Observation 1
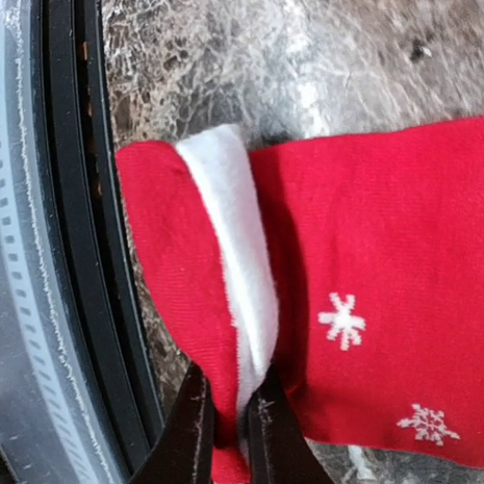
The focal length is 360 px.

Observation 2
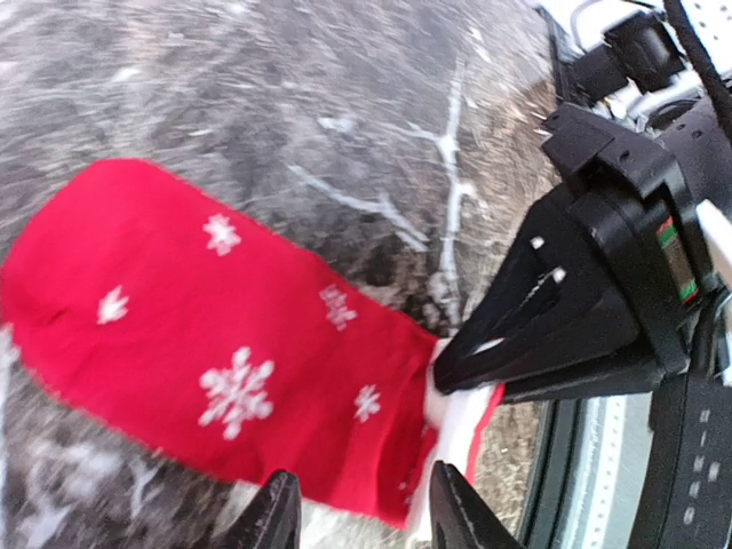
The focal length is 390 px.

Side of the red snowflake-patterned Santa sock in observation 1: right.
